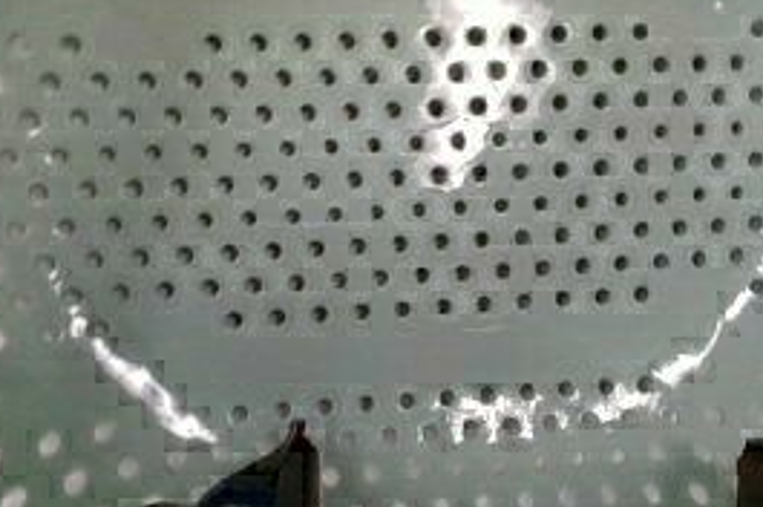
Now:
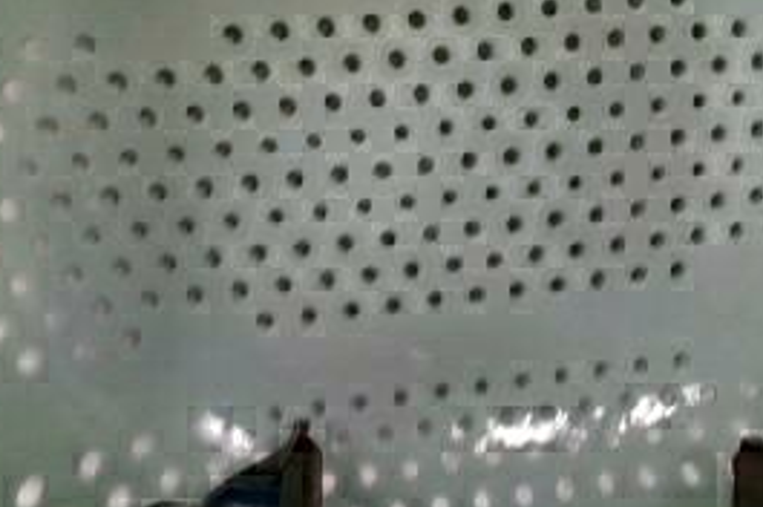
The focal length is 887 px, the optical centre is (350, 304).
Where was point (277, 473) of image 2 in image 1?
on the gripper
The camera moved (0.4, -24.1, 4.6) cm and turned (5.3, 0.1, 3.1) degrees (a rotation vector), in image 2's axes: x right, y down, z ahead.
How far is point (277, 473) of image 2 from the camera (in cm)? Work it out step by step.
Same point in image 1: it moves with the camera, so can't triangulate
Depth by eye ≈ 13.7 cm
